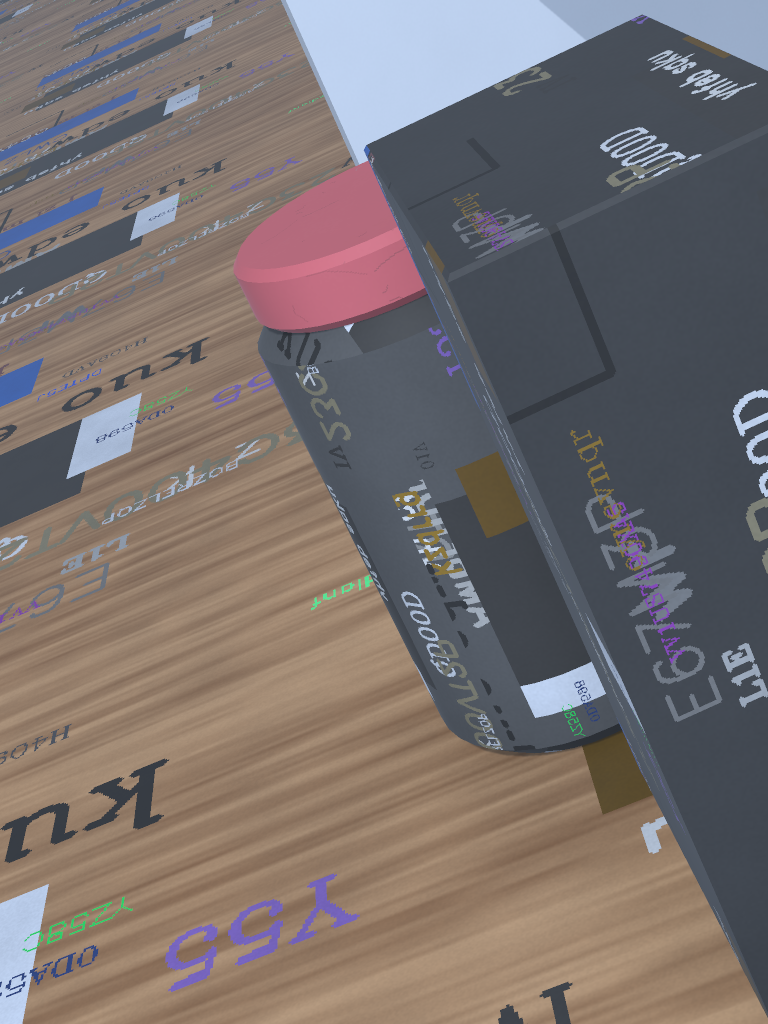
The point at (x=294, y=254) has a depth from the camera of 345 millimeters.
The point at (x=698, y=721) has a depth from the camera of 259 millimeters.
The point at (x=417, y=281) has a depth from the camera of 334 millimeters.
